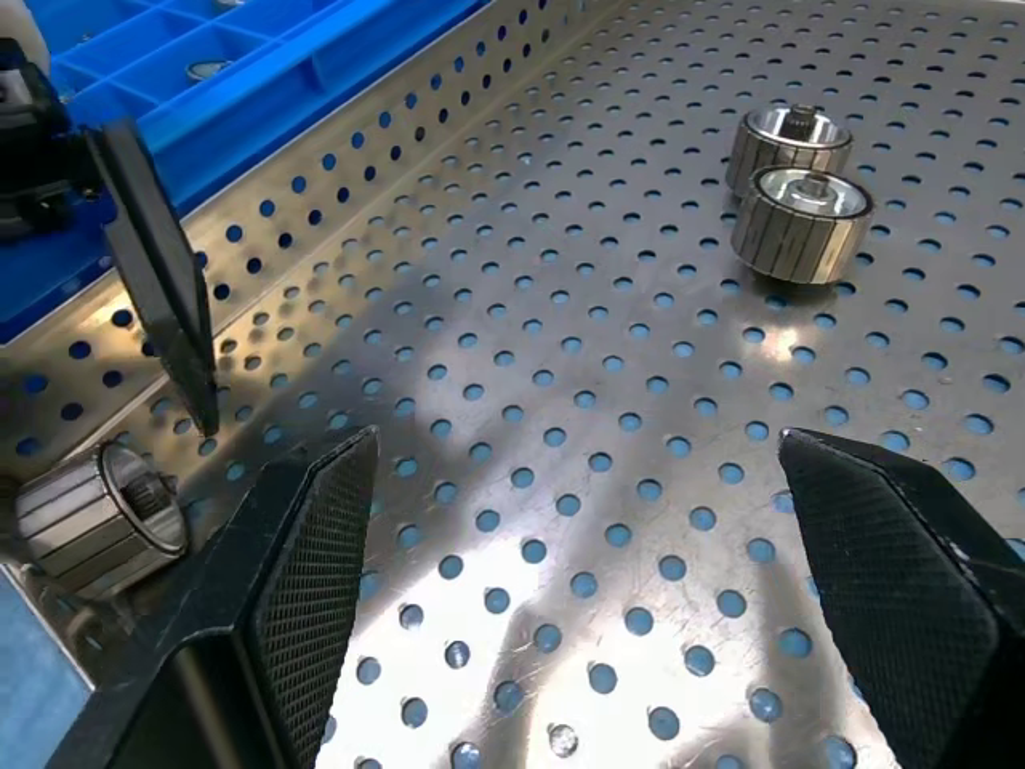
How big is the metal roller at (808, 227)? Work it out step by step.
Real size: about 3.4 cm
Edge pixels: (741, 205), (858, 244)
Size in pixels = sqrt((858 - 741)^2 + (244 - 205)^2) = 123 px
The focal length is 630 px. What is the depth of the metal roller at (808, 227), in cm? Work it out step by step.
Depth = focal length * real size / size in pixels = 630 * 3.4 / 123 = 17.4 cm
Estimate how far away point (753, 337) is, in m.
0.187
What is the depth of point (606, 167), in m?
0.244
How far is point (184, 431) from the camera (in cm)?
19.6
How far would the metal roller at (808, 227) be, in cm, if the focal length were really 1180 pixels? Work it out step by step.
Depth = focal length * real size / size in pixels = 1180 * 3.4 / 123 = 32.6 cm
